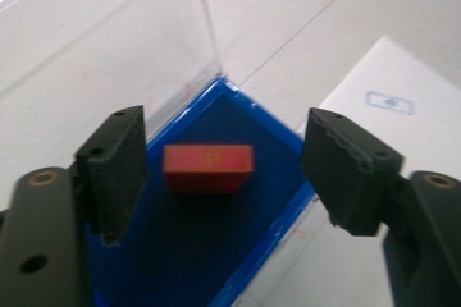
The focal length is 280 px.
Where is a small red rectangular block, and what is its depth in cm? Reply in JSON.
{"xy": [209, 168], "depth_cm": 11.1}
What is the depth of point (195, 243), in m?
0.133
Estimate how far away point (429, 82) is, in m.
0.188
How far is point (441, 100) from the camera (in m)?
0.184
